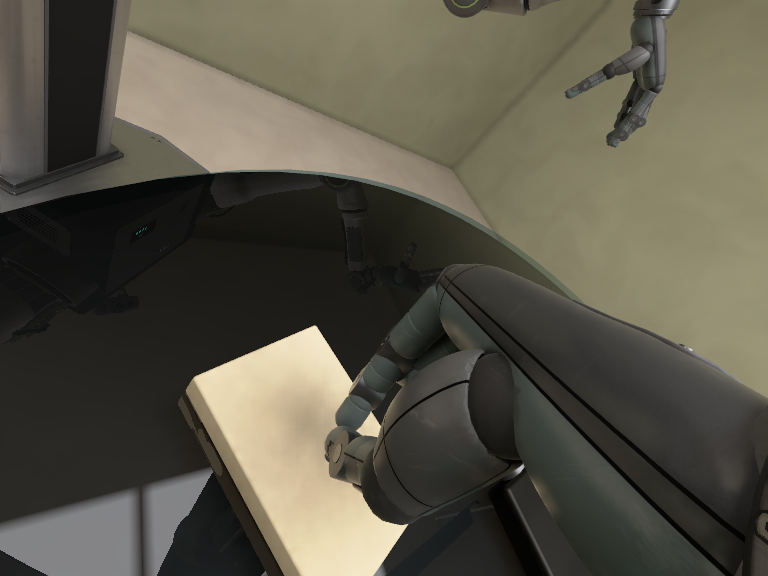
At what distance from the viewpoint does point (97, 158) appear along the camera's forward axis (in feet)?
2.538

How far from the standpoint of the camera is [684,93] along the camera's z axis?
2.131 metres

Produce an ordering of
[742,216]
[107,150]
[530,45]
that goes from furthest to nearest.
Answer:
[530,45] > [742,216] > [107,150]

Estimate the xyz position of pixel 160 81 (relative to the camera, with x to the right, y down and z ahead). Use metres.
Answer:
(-0.969, -0.895, 1.478)

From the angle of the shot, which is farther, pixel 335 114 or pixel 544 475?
pixel 335 114

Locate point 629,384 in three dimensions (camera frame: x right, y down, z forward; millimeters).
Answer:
(43, 17, 60)

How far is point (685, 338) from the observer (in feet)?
6.986

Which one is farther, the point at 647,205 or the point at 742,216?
the point at 647,205

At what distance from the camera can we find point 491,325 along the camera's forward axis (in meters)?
0.096

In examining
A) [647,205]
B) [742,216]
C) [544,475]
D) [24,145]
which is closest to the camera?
[544,475]

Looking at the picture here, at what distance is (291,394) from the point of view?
0.210 meters

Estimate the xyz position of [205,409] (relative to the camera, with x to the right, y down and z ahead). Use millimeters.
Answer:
(-95, 65, 182)

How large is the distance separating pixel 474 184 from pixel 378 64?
4.673ft

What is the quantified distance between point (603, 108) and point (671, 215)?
903 millimetres

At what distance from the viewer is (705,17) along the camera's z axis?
206.3 centimetres

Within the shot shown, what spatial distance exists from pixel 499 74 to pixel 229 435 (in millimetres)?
3095

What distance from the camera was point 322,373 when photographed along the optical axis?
9.11 inches

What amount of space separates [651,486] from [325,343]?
21.4 centimetres

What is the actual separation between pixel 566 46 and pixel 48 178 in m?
3.262

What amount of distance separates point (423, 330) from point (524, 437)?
0.090m

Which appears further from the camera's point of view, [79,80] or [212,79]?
[212,79]

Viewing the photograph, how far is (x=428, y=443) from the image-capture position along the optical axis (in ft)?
0.292

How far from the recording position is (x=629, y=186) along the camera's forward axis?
7.652ft
